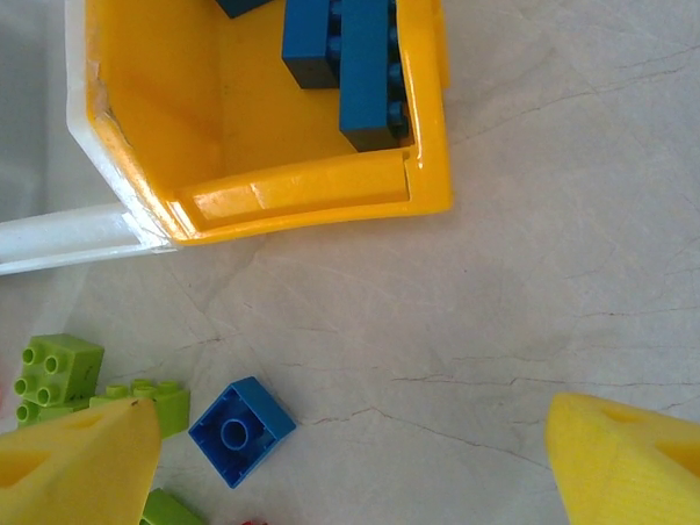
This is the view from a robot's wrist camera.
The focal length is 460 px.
**Question:** Of the yellow container seen at (230, 152) and the blue brick seen at (244, 425), which one is farther from the gripper's fingertips?
**Answer:** yellow container

**Question:** Hey, how would you shift the lime green lego seen at (60, 362) so it ends up where the yellow container seen at (230, 152) is? Use the camera's left/right, up/down and forward/back. (Unit: meters) Use signs: + is left and down and forward.
**Answer:** -0.084, -0.105, 0.003

